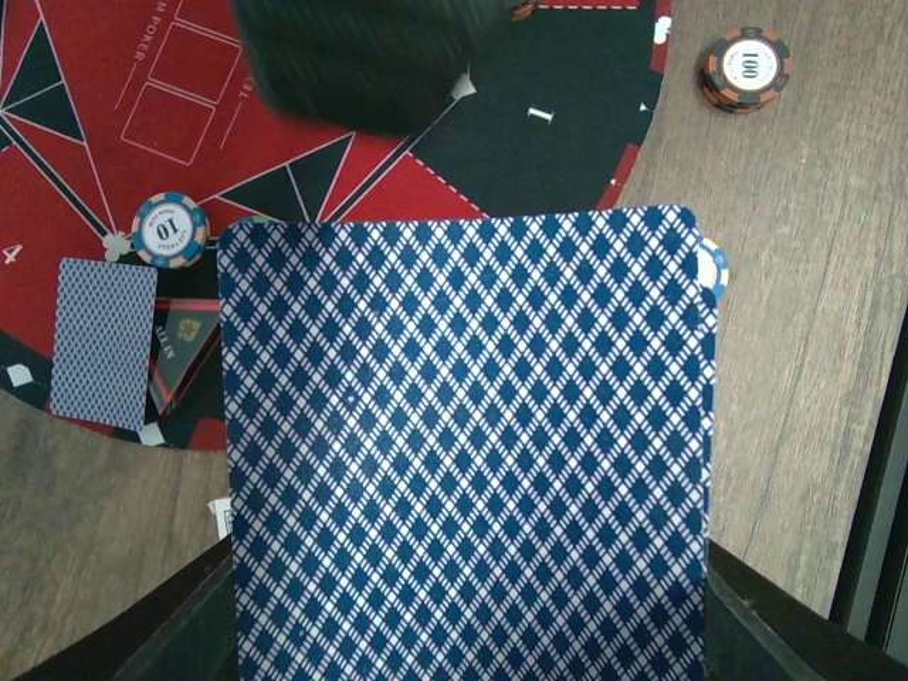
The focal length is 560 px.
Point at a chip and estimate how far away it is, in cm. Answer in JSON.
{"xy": [172, 230], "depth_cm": 28.6}
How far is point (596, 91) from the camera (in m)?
0.286
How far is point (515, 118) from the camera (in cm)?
28.9
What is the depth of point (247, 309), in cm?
7.1
